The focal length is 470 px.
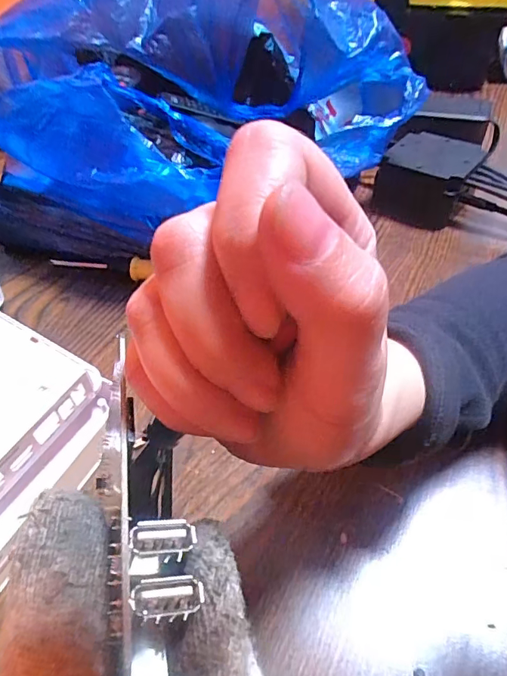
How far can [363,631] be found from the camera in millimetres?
223

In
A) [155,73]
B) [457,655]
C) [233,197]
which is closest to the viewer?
[233,197]

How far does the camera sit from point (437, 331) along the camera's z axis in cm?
19.3

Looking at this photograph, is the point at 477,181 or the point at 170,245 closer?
the point at 170,245

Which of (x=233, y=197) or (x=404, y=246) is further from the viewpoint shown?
(x=404, y=246)

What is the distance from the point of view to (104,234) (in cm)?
39.6

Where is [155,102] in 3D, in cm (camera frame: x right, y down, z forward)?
(-7.6, -18.0, 35.5)

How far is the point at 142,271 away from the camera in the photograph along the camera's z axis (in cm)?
39.6

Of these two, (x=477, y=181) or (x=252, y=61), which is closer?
(x=477, y=181)

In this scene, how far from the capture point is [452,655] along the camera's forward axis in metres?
0.22

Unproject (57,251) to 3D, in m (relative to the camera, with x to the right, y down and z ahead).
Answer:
(-0.180, -0.080, 0.419)

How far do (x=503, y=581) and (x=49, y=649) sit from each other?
228 mm

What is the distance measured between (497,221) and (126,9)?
350 mm

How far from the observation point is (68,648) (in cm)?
9.4

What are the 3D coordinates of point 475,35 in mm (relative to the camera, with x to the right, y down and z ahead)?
(262, -358, 574)

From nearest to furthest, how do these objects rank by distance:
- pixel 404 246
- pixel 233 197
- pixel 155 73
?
pixel 233 197, pixel 155 73, pixel 404 246

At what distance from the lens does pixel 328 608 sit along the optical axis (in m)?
0.23

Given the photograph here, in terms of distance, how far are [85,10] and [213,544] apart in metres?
0.40

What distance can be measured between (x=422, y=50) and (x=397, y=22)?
0.05 m

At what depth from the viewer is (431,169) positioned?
41.6cm

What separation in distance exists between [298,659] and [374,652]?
36 mm

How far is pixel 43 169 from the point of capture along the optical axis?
364mm

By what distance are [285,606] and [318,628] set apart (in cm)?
1.8
